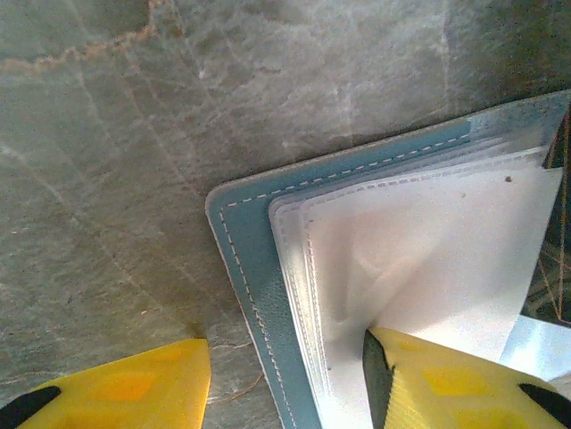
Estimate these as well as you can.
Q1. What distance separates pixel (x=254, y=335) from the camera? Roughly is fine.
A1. 92 millimetres

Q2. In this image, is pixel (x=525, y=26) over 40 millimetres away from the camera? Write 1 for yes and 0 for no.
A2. 1

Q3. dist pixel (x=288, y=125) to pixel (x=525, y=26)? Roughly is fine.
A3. 52 millimetres

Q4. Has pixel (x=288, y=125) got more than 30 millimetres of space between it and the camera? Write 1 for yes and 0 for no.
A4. 1

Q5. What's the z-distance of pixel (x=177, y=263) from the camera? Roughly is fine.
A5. 79 millimetres

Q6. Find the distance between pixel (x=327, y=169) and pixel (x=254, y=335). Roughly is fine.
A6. 48 millimetres

